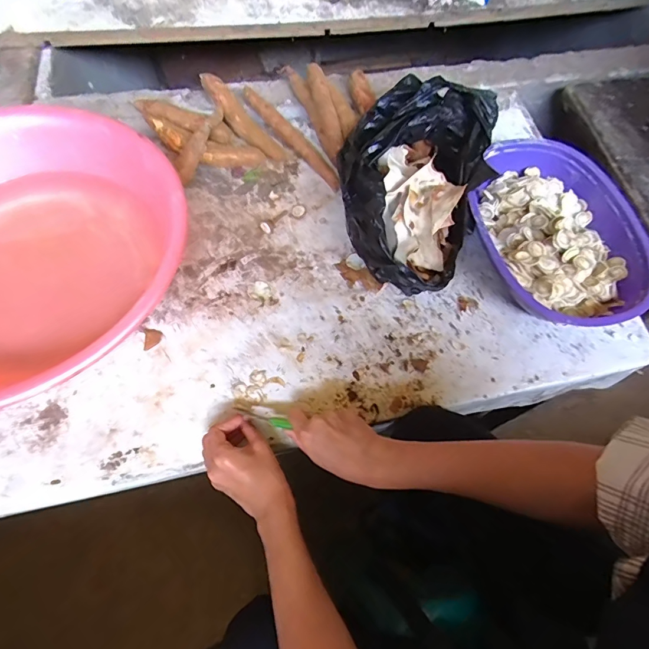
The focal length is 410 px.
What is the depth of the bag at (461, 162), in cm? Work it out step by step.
Edges: (411, 73), (411, 296)
Physical span ≈ 31.8 cm
Apparent span = 296 - 73 = 223 px
Depth = focal length · physical span / apparent span = 410 · 31.8 / 223 = 58.5 cm
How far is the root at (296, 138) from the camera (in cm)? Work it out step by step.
Edges: (243, 91), (338, 181)
Physical span ≈ 21.8 cm
Apparent span = √((338 - 243)² + (181 - 91)²) = 131 px
Depth = focal length · physical span / apparent span = 410 · 21.8 / 131 = 68.2 cm
